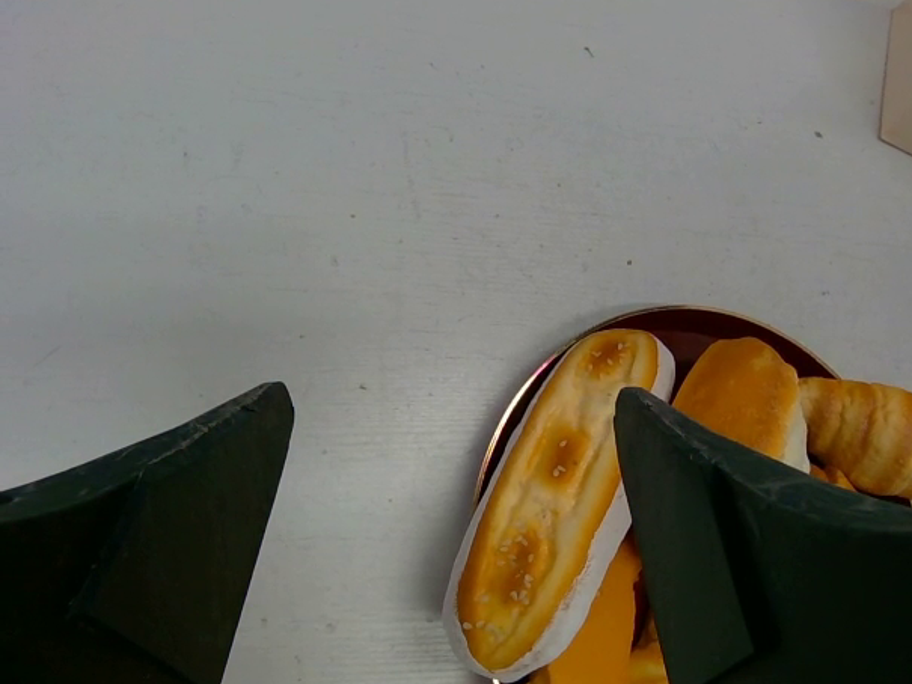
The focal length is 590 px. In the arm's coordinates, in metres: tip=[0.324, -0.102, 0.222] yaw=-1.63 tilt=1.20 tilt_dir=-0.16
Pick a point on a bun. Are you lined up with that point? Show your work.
Bun: at (550, 522)
Spot straight below the gripper: (375, 465)
Gap right in the picture ~ 0.078 m
Gap up in the picture ~ -0.030 m
Picture right, in the arm's axes = (cos(yaw), sin(yaw)) = (cos(-1.63), sin(-1.63)) = (-0.059, -0.998)
Picture up, in the arm's axes = (-sin(yaw), cos(yaw)) = (0.998, -0.059)
Move = gap right * picture right + gap up * picture up = 0.078 * (-0.059, -0.998) + (-0.030) * (0.998, -0.059) = (-0.035, -0.076) m
Target = tip + move = (0.324, -0.102) + (-0.035, -0.076) = (0.289, -0.178) m
Length of the move = sqrt((-0.035)**2 + (-0.076)**2) = 0.084 m
Lined up (within 0.02 m)? 0.084 >= 0.02, so no
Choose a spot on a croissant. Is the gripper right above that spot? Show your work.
Croissant: at (896, 443)
Spot straight below the gripper: (375, 465)
Gap right in the picture ~ 0.300 m
Gap up in the picture ~ 0.014 m
Picture right, in the arm's axes = (cos(yaw), sin(yaw)) = (cos(-1.63), sin(-1.63)) = (-0.059, -0.998)
Picture up, in the arm's axes = (-sin(yaw), cos(yaw)) = (0.998, -0.059)
Move = gap right * picture right + gap up * picture up = 0.300 * (-0.059, -0.998) + 0.014 * (0.998, -0.059) = (-0.004, -0.300) m
Target = tip + move = (0.324, -0.102) + (-0.004, -0.300) = (0.320, -0.402) m
Length of the move = sqrt((-0.004)**2 + (-0.300)**2) = 0.300 m
Lined up (within 0.02 m)? 0.300 >= 0.02, so no
